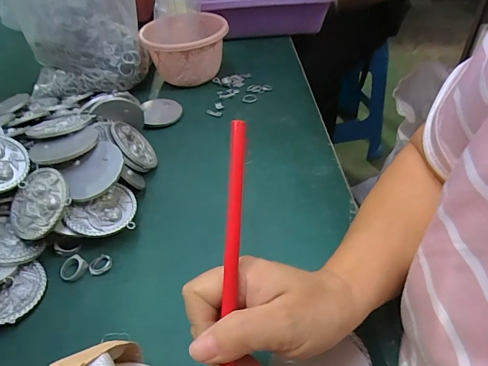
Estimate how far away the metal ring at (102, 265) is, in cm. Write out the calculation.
Endpoints: (89, 272), (111, 258)
Physical span: about 2.7 cm
Span in the image = sqrt((111 - 89)^2 + (272 - 258)^2) = 26 px
Focal length: about 360 px
Depth = focal length * physical span / span in the image = 360 * 2.7 / 26 = 37.4 cm
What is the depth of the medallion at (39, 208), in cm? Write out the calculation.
Endpoints: (39, 168), (39, 239)
Physical span: about 7.2 cm
Span in the image = 239 - 168 = 71 px
Depth = focal length * physical span / span in the image = 360 * 7.2 / 71 = 36.5 cm
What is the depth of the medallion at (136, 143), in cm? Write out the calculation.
Endpoints: (113, 121), (153, 168)
Physical span: about 7.9 cm
Span in the image = sqrt((153 - 113)^2 + (168 - 121)^2) = 62 px
Depth = focal length * physical span / span in the image = 360 * 7.9 / 62 = 45.9 cm
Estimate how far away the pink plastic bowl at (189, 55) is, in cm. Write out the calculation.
Endpoints: (139, 33), (228, 33)
Physical span: about 15.4 cm
Span in the image = 228 - 139 = 89 px
Depth = focal length * physical span / span in the image = 360 * 15.4 / 89 = 62.3 cm
